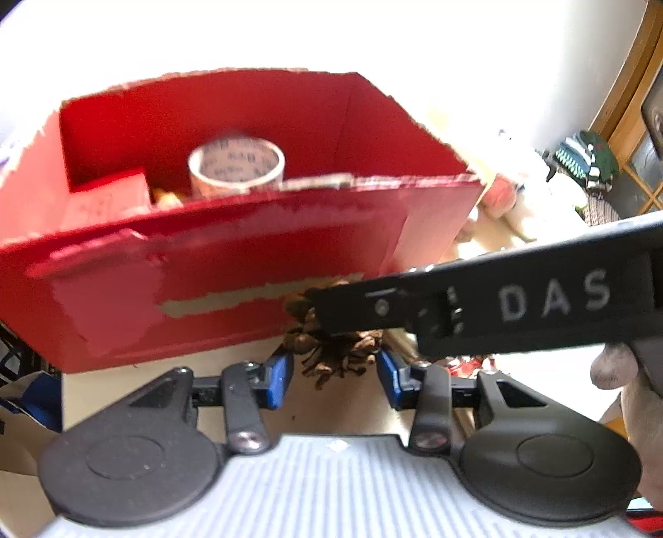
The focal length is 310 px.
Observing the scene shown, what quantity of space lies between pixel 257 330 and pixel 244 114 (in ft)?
0.655

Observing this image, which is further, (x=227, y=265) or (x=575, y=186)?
(x=575, y=186)

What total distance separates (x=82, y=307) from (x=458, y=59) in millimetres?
933

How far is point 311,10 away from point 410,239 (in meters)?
0.617

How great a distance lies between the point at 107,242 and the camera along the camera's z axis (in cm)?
9.5

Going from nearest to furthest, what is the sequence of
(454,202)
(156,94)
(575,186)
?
(454,202) → (156,94) → (575,186)

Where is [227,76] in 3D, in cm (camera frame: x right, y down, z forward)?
(-10.0, -17.5, 21.7)

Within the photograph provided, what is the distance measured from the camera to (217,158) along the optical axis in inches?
10.44

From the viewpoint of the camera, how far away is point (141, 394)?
7.1cm

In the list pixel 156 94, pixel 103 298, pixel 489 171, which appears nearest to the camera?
pixel 103 298

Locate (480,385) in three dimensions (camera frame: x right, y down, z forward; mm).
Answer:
(44, 35, 87)

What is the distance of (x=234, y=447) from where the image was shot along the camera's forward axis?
5.6 cm

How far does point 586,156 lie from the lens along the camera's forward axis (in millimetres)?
910

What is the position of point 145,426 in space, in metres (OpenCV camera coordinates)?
(-0.046, 0.035, 0.055)

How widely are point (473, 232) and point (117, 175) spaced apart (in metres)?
0.392

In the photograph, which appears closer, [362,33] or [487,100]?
[362,33]

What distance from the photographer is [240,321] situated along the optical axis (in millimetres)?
186

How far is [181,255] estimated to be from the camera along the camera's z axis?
12.2cm

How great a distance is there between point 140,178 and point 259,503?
0.277 metres

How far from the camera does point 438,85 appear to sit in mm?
714

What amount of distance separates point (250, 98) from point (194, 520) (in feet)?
0.977

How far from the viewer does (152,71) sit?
44.7 cm

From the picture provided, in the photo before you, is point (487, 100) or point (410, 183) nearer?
point (410, 183)
